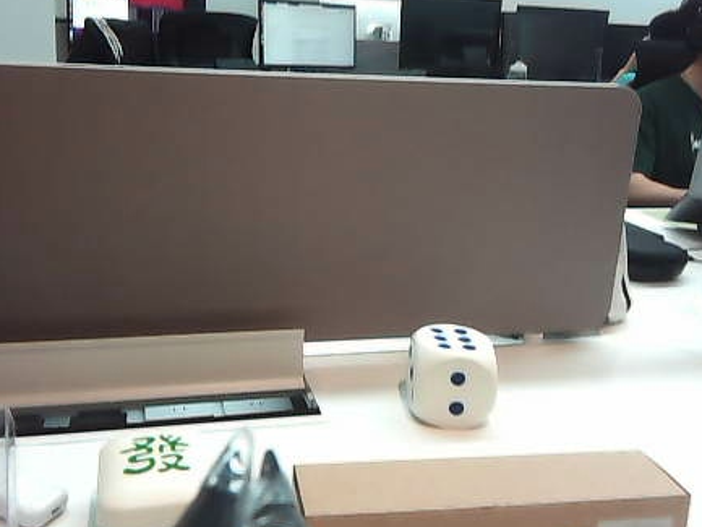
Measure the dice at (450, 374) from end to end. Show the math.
Physical size ≈ 10.3 cm
Edges: (450, 325), (450, 427)
Apparent size = 427 − 325 = 102 px
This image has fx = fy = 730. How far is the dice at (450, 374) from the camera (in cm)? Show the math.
Distance = focal length × physical size / apparent size = 730 × 10.3 / 102 = 73.7 cm
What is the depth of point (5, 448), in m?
0.655
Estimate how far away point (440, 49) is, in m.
4.300
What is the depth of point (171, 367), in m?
0.807
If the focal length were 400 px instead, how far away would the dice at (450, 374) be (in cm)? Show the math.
Distance = focal length × physical size / apparent size = 400 × 10.3 / 102 = 40.4 cm
